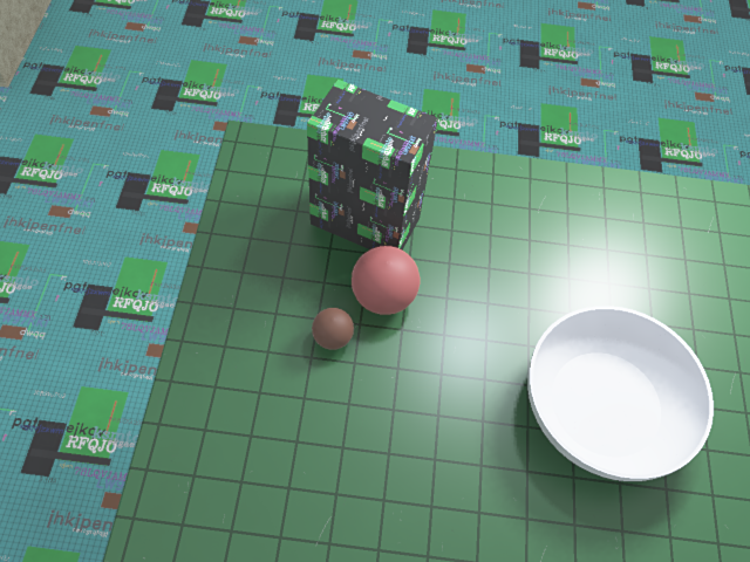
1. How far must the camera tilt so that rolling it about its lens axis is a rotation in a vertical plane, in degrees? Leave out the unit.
60
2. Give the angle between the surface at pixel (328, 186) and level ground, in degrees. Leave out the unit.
90
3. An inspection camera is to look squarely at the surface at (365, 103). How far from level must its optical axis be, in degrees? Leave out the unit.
90
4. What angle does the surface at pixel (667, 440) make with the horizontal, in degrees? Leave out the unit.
35
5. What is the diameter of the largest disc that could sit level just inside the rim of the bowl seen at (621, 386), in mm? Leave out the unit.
158
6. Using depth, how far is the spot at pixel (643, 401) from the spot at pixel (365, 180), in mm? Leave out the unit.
335
